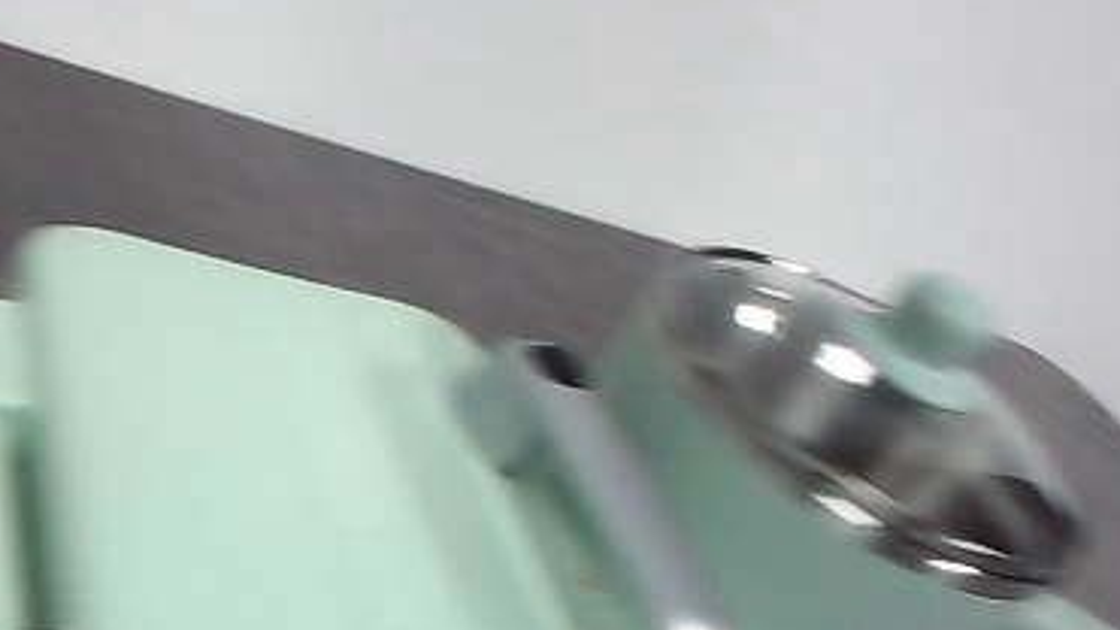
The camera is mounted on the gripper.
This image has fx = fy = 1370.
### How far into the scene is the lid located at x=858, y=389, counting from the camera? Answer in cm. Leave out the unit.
42.3

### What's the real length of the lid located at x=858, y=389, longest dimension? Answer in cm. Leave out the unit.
14.7

